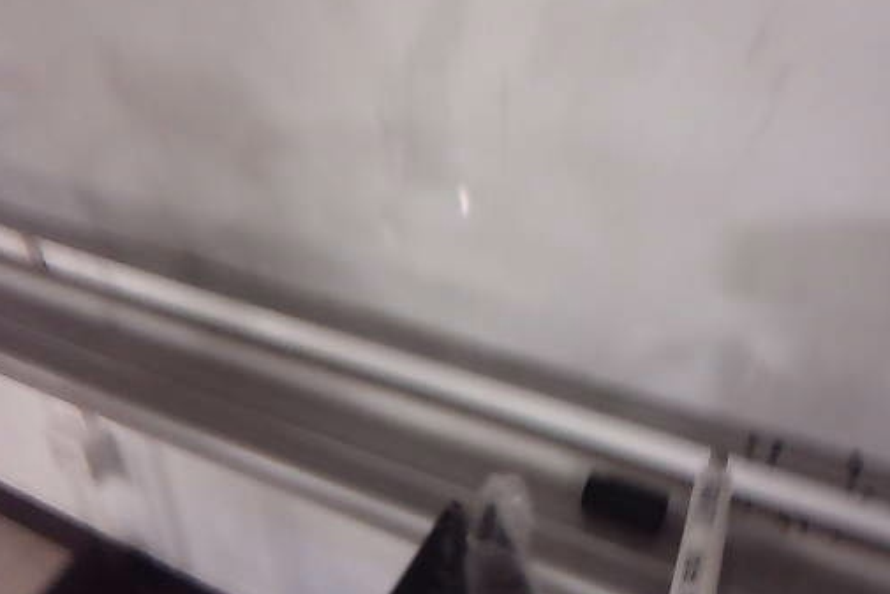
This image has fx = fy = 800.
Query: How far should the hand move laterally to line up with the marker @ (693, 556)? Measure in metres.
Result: 0.07 m to the right.
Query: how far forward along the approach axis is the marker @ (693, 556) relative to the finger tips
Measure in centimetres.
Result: About 13 cm.
